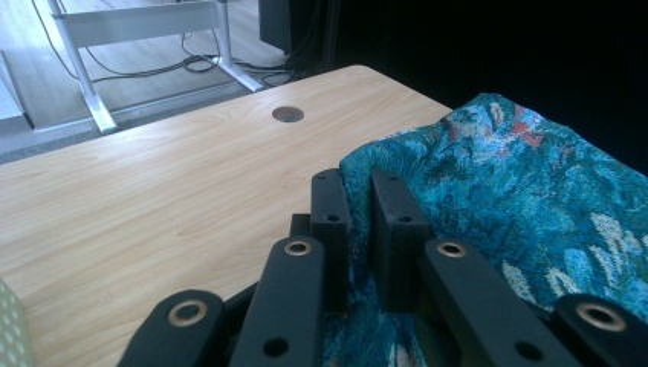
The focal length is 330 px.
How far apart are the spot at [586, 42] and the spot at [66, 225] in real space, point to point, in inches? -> 43.6
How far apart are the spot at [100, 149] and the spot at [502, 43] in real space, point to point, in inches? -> 43.4
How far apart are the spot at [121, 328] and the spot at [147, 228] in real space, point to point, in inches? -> 4.0
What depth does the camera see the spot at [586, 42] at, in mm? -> 821
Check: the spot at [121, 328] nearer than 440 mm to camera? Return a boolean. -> true
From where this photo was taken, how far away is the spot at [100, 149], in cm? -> 41.3
